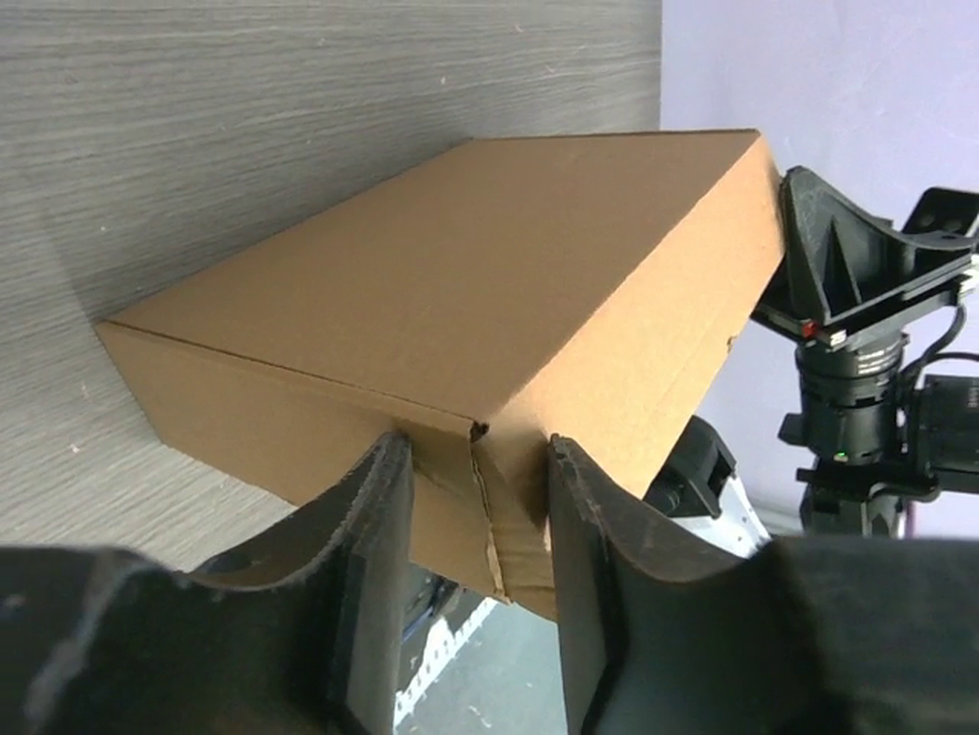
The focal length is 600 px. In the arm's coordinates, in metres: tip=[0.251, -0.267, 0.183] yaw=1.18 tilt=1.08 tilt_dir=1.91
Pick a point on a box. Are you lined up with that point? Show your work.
Box: pixel (525, 290)
Going straight down, the gripper lands at: (477, 444)
Gap right in the image ~ 0.038 m
Gap up in the image ~ 0.033 m
Image right, in the arm's axes = (cos(yaw), sin(yaw)) = (cos(1.18), sin(1.18)) = (0.381, 0.925)
Image up, in the arm's axes = (-sin(yaw), cos(yaw)) = (-0.925, 0.381)
Move = gap right * image right + gap up * image up = 0.038 * (0.381, 0.925) + 0.033 * (-0.925, 0.381) = (-0.016, 0.048) m
New position = tip + move = (0.251, -0.267) + (-0.016, 0.048) = (0.235, -0.219) m
Distance to move = sqrt((-0.016)**2 + 0.048**2) = 0.051 m
Lined up (within 0.02 m)? 0.051 >= 0.02, so no
